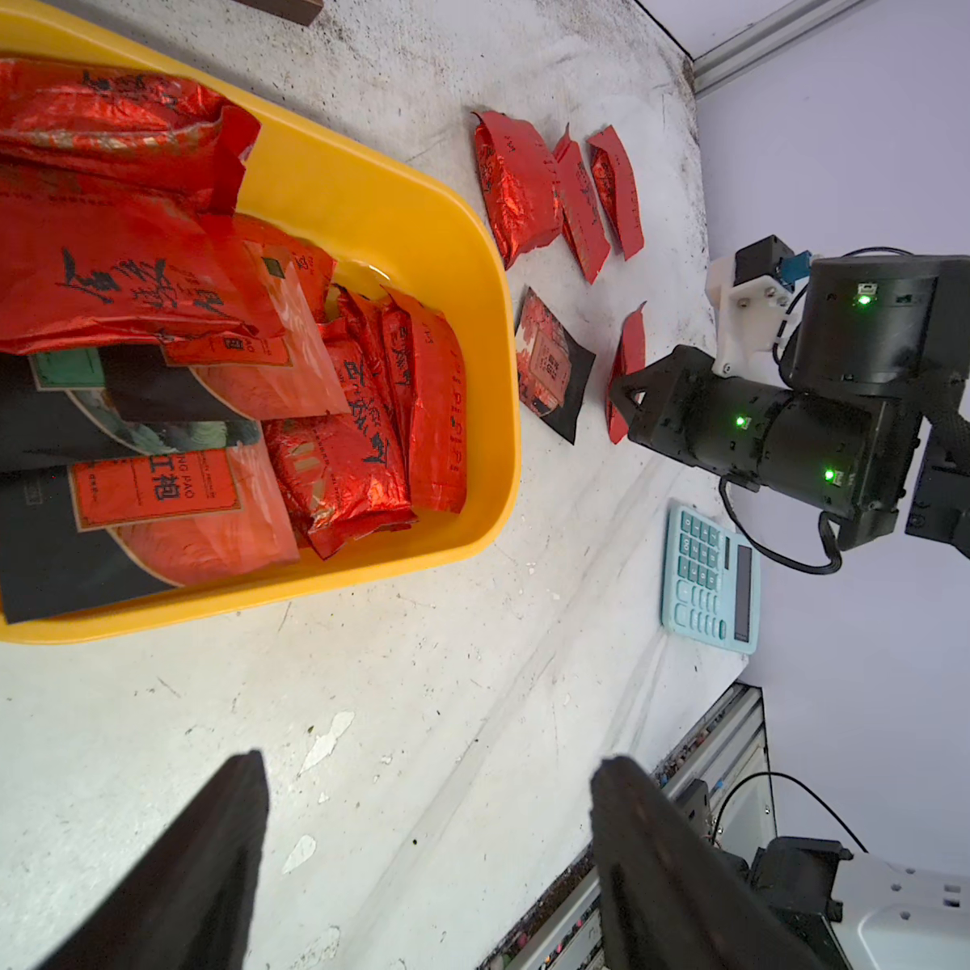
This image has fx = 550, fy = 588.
Input: If the end effector wanted to touch the tea bags seen at 68,268, how should it shift along each of its own axes (cm)? Round it. Positive means right and up and forward.
Output: [-10, 7, 10]
Input: If the end effector wanted to touch the storage box seen at 387,191, how should it shift along each of its own axes (cm)? Round it. Count right and up and forward as positive.
Output: [-2, 8, 21]
